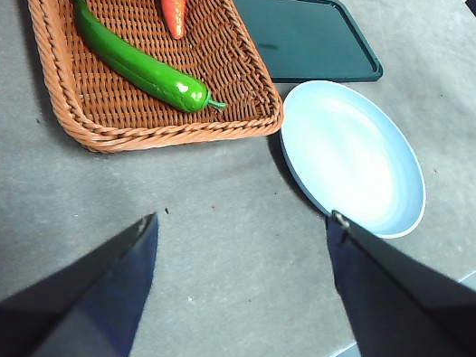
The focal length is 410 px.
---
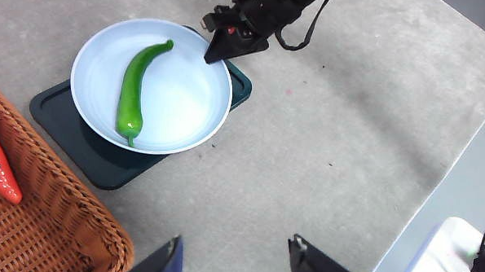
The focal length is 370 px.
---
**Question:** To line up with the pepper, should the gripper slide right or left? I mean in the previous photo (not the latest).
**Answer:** left

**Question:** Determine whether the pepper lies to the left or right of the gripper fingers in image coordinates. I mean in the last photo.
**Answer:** left

